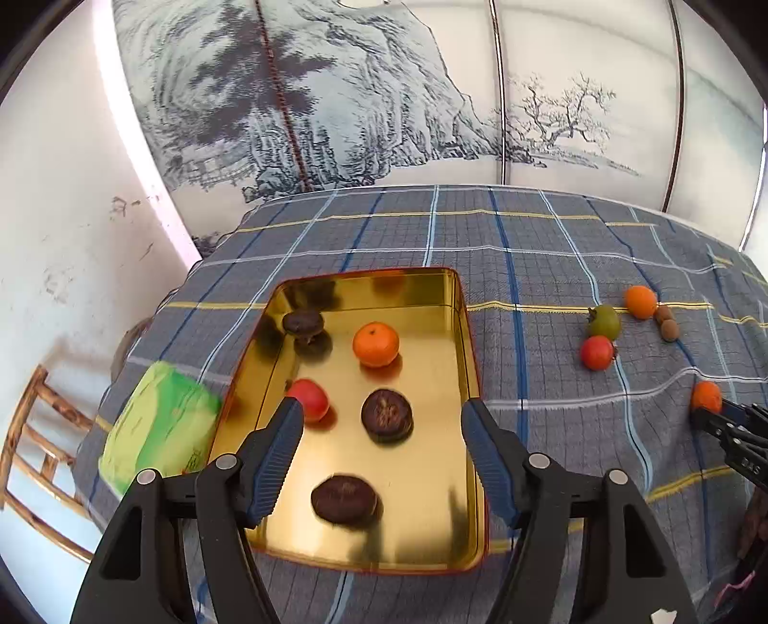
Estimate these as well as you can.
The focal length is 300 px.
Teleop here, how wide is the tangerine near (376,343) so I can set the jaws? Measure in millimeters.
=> Just about 39 mm.
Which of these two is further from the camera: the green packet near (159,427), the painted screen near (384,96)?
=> Looks like the painted screen.
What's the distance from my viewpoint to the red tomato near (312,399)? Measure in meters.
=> Its depth is about 0.21 m.
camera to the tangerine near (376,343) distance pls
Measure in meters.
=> Maybe 0.24 m.
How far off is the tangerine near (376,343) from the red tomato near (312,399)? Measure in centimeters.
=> roughly 7 cm
